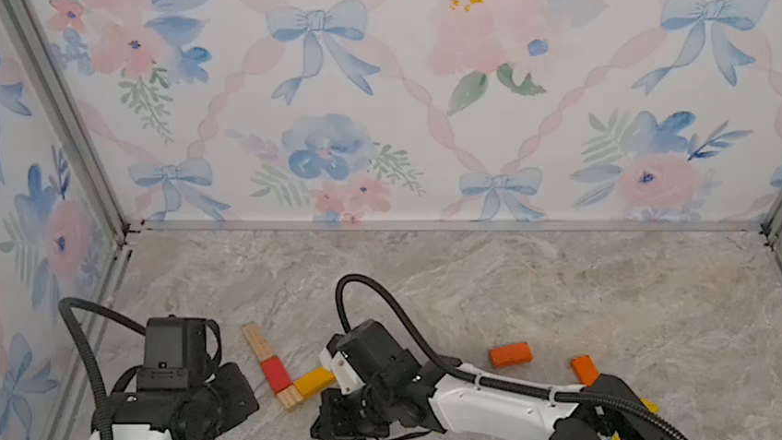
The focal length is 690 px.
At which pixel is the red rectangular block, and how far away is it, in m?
(276, 374), 1.035 m
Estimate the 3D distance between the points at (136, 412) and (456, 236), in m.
0.740
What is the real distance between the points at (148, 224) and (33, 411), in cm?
40.5
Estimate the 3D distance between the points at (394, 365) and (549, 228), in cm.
55.9
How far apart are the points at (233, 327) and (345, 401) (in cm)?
29.3
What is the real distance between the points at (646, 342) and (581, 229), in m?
0.262
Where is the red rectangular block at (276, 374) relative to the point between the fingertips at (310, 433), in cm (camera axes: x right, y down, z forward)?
-6.1, -7.4, 6.8
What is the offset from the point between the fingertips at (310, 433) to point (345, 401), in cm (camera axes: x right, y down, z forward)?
5.6, -5.5, -7.6
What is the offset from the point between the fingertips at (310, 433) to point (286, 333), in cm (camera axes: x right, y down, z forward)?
-5.6, -13.4, 12.5
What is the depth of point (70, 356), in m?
1.119
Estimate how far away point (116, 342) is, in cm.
108.0
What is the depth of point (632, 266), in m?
1.184
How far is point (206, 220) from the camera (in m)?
1.264
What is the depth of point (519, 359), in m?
1.050
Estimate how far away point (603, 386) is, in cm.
63.8
